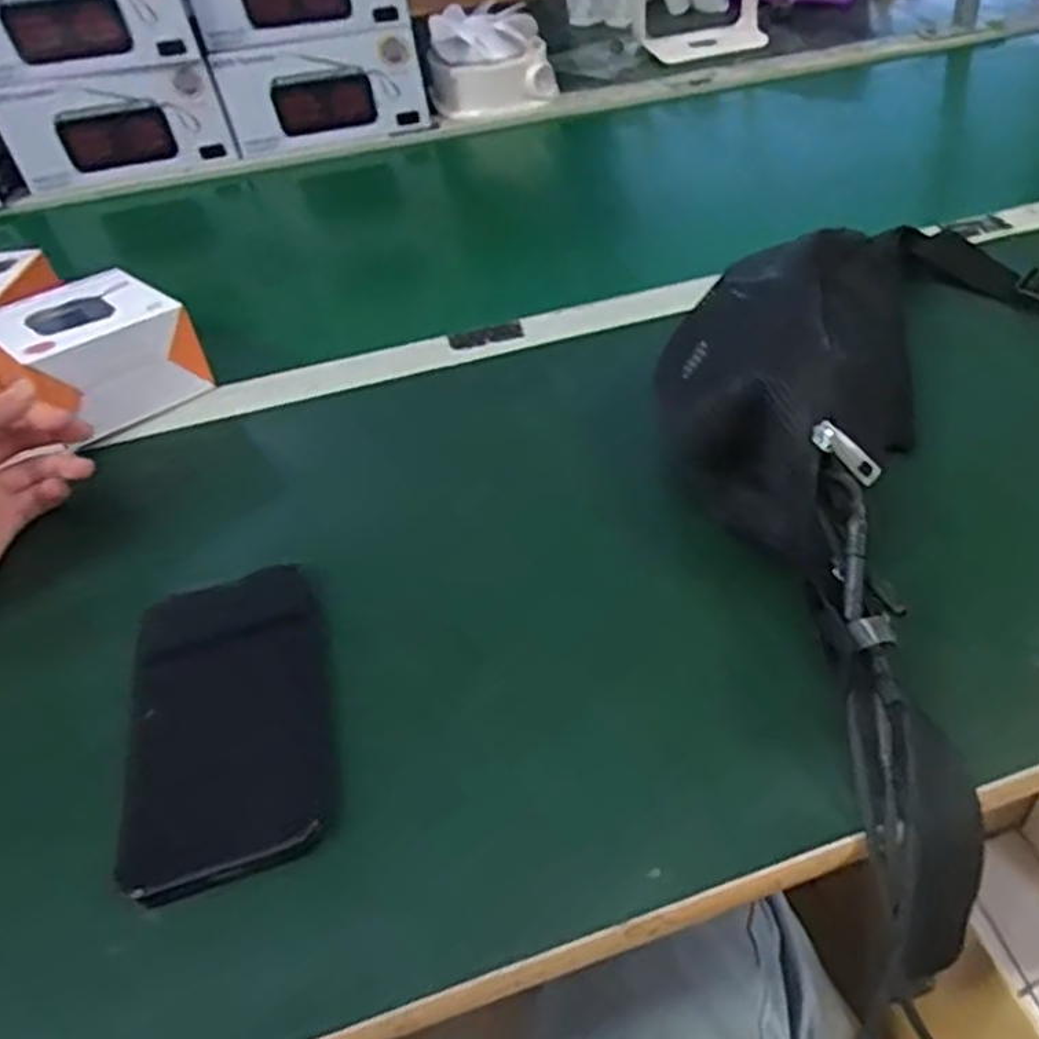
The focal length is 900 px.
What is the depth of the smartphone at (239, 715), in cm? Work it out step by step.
Edge pixels: (224, 582), (224, 883)
Real span parallel to the image plane ≈ 13.8 cm
Span in pixels = 883 - 582 = 301 px
Depth = focal length × real span / span in pixels = 900 × 13.8 / 301 = 41.3 cm
